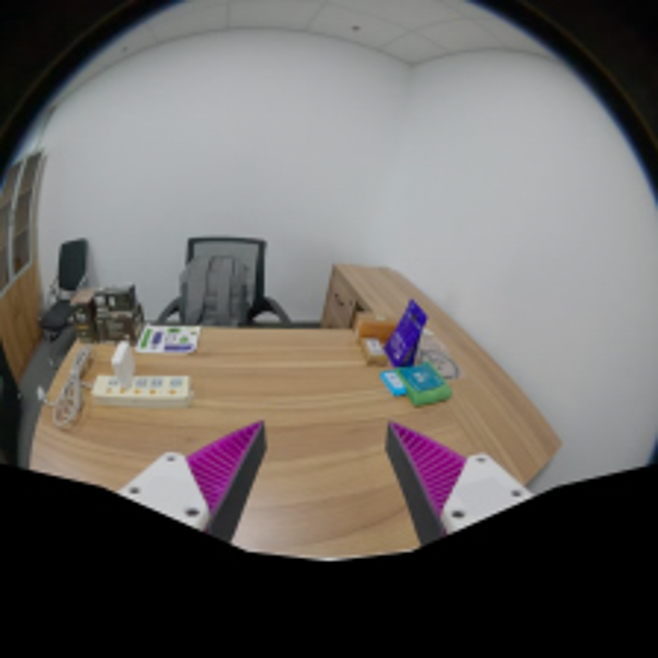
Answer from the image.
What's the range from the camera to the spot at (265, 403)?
55.0 centimetres.
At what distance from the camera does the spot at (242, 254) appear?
119.3 centimetres.
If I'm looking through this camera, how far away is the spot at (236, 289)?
110.3 centimetres.
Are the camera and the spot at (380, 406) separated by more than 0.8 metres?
No.
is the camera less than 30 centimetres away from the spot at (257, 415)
No.
